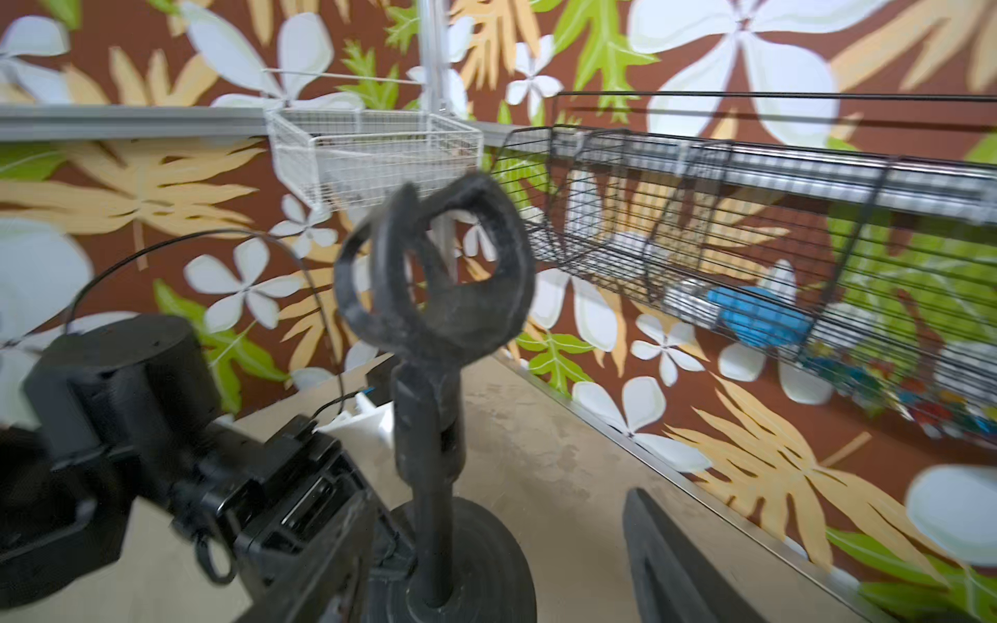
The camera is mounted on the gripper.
- the black round base disc at <493, 595> from gripper fingertips (cm): 13.1
